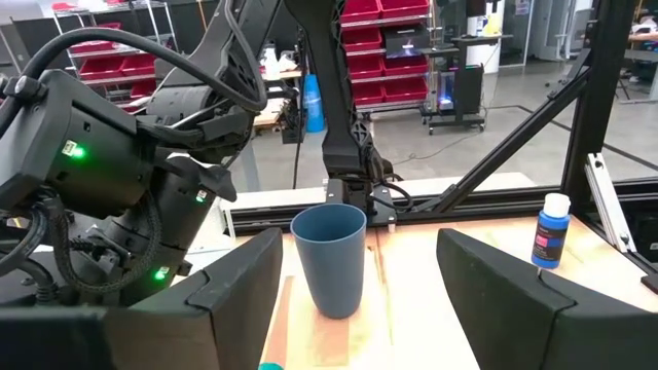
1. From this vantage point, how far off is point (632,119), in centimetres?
348.9 cm
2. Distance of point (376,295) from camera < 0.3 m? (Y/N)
N
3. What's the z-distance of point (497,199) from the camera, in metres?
0.595 m
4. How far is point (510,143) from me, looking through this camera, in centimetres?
51.4 cm
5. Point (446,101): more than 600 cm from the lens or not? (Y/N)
N
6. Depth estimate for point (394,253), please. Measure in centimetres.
51.5 cm
